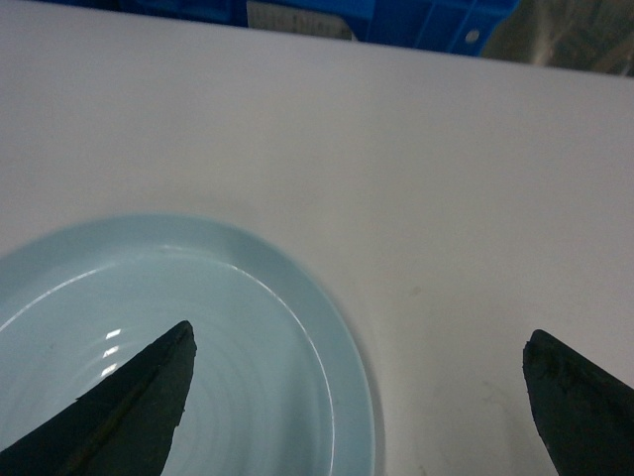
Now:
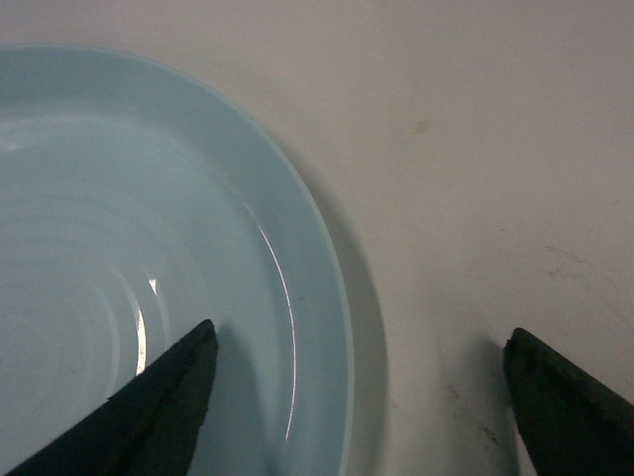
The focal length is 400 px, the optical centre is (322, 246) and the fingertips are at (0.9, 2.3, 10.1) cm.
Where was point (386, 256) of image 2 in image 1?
[389, 377]
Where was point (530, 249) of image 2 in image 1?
[474, 382]
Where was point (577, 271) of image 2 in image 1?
[500, 399]
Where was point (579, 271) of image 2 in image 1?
[501, 399]
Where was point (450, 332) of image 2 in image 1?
[424, 433]
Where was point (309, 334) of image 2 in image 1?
[341, 425]
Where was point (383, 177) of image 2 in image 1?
[390, 324]
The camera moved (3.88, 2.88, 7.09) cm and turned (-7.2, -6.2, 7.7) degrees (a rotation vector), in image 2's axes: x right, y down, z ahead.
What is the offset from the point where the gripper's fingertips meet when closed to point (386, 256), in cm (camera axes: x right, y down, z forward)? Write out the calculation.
Match in image 1: (389, 377)
Lens distortion: small
Corrected for the turn = (389, 377) rotated by (7.2, 6.2, -7.7) degrees = (445, 313)
Shift in x = 445 − 386 = 59 px
Pixels from centre = 445 − 322 = 123 px
Depth = (focal length × move right − pixels from centre × move ahead) / shift = (400 × 3.88 − 123 × 7.09) / 59 = (1552 − 872.07) / 59 = 679.93 / 59 = 11.5 cm
Right of the camera = (x − centre x) × depth / focal length = (386 − 322) × 11.5 / 400 = 1.8 cm
Down from the camera = (y − centre y) × depth / focal length = (256 − 246) × 11.5 / 400 = 0.3 cm
From the fingertips = (right, down, depth) − fingertips = (1.8, 0.3, 11.5) − (0.9, 2.3, 10.1) = (0.9, -2.0, 1.4) cm
Is that point where the fingertips would close? no
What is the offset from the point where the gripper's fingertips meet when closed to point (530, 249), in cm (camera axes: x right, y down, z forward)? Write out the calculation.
Match in image 1: (474, 382)
Lens distortion: small
Corrected for the turn = (474, 382) rotated by (7.2, 6.2, -7.7) degrees = (534, 309)
Shift in y = 309 − 249 = 60 px
Pixels from centre = 309 − 246 = 63 px
Depth = (focal length × move down − pixels from centre × move ahead) / shift = (400 × 2.88 − 63 × 7.09) / 60 = (1152 − 446.67) / 60 = 705.33 / 60 = 11.8 cm
Right of the camera = (x − centre x) × depth / focal length = (530 − 322) × 11.8 / 400 = 6.1 cm
Down from the camera = (y − centre y) × depth / focal length = (249 − 246) × 11.8 / 400 = 0.1 cm
From the fingertips = (right, down, depth) − fingertips = (6.1, 0.1, 11.8) − (0.9, 2.3, 10.1) = (5.2, -2.2, 1.7) cm
Is that point where the fingertips would close? no
